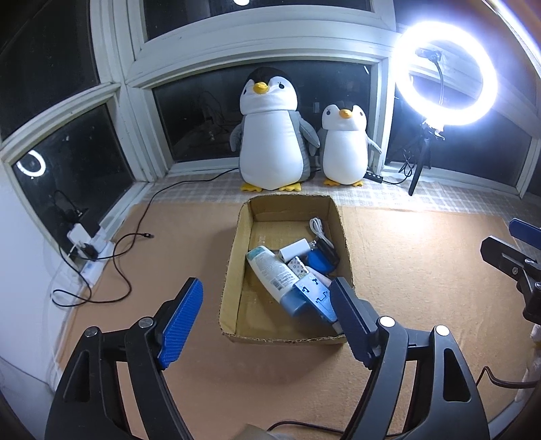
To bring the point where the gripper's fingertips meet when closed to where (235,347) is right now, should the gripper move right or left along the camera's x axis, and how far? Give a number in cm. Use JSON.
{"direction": "left", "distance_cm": 4.4}

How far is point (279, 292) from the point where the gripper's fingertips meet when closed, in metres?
0.16

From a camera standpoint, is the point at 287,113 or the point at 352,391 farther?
the point at 287,113

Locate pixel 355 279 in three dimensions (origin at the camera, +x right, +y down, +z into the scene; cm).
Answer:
(14.8, 9.1, 31.5)

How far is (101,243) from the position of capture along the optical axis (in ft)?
1.26

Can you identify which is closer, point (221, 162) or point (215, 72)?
point (215, 72)

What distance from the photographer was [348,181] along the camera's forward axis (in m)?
0.49

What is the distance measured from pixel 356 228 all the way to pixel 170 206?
466 mm

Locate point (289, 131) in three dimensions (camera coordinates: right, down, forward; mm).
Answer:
(50, -207, 426)

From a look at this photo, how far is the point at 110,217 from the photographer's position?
48.6 centimetres

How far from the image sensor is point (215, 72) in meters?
0.44

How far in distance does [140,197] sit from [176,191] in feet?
0.46

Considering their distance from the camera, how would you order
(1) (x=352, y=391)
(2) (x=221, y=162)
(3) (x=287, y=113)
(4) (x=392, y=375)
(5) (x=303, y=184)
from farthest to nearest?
1. (2) (x=221, y=162)
2. (5) (x=303, y=184)
3. (3) (x=287, y=113)
4. (1) (x=352, y=391)
5. (4) (x=392, y=375)

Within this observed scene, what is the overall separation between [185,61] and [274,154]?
34.7 cm

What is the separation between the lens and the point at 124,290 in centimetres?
33.5

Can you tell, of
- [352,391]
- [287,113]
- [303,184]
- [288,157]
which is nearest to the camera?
[352,391]

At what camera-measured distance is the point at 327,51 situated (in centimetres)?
33.3

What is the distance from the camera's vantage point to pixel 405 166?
1.512 ft

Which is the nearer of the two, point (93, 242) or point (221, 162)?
point (93, 242)

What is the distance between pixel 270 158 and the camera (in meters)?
0.45

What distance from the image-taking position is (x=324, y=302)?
0.851 feet

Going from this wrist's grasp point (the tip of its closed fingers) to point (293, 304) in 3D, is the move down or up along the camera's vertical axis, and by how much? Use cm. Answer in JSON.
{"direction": "down", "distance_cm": 7.2}

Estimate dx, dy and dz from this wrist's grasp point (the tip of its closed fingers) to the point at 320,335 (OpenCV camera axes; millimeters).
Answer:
(75, 118, 123)

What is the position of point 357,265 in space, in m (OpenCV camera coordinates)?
(0.159, 0.071, 0.333)

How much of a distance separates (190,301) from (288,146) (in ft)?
1.37

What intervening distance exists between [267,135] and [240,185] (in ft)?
0.56

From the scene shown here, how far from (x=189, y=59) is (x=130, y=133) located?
0.30 meters
